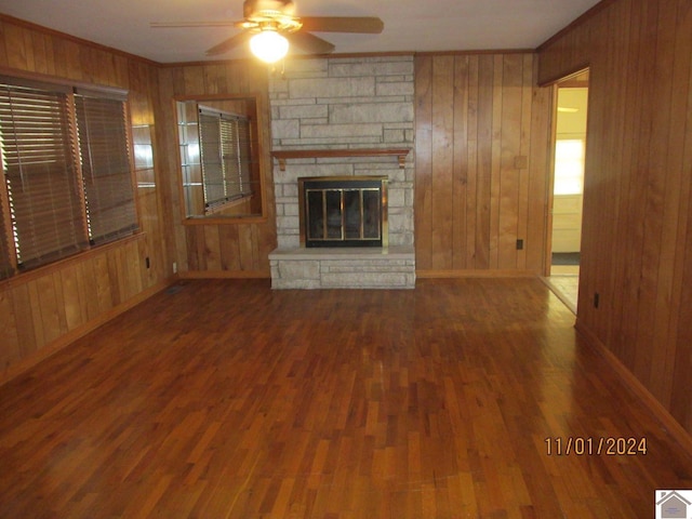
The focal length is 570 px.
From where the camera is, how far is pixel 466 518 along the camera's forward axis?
7.55ft

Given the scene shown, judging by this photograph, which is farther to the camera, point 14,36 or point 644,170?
point 14,36

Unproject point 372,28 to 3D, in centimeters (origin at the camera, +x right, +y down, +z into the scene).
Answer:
(14, -124, 308)

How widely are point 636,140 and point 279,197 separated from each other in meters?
3.74

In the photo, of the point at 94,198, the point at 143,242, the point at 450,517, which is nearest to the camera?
the point at 450,517

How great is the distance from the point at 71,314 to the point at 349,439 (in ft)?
9.02

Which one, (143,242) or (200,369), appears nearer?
(200,369)

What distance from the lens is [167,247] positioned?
6332 millimetres

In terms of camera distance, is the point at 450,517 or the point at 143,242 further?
the point at 143,242

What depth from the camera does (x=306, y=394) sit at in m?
3.45

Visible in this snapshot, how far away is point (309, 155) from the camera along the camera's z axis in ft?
19.5

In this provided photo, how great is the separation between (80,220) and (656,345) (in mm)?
4193

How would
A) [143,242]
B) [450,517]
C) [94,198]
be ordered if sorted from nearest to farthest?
[450,517] → [94,198] → [143,242]

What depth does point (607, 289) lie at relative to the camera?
3.86m

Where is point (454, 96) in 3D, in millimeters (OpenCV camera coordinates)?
(1128, -1690, 5938)

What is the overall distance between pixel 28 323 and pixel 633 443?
3.83 metres

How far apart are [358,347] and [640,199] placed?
2.10 m

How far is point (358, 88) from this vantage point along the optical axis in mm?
5879

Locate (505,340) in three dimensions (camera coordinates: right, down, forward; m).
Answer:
(1.20, 0.60, 4.29)

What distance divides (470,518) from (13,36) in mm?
4092

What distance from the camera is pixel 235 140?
702cm

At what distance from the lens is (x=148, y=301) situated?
567 centimetres

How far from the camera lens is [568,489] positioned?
246cm
